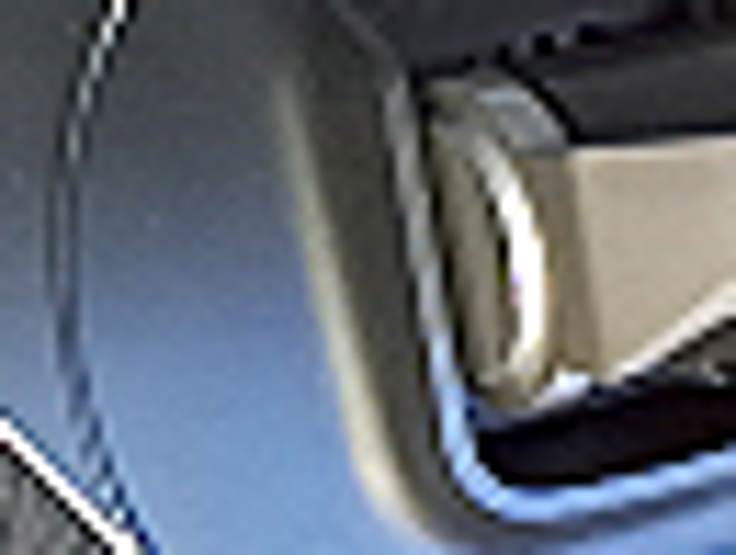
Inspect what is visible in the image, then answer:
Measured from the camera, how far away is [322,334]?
413 mm

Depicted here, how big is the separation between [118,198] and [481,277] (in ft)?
0.458

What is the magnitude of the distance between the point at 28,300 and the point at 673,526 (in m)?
0.290

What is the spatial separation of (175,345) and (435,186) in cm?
11.7

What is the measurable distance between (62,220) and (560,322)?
0.604ft

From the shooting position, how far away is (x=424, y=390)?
0.408 metres

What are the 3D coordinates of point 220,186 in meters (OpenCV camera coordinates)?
(-0.059, -0.036, 0.403)

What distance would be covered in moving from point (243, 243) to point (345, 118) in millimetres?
63

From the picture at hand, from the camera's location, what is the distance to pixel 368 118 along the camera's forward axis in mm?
395

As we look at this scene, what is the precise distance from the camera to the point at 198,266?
39.9 centimetres

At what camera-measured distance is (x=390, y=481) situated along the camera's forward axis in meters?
0.422

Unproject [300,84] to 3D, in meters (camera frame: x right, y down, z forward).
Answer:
(-0.028, -0.078, 0.411)

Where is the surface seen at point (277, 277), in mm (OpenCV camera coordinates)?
(-37, 0, 409)

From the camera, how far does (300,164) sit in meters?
0.410

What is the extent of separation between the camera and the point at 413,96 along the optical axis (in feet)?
1.274

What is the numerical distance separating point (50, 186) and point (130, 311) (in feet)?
0.189

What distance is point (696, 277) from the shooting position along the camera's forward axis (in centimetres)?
30.4

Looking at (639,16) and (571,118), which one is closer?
(571,118)

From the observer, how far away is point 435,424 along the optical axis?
1.344 ft
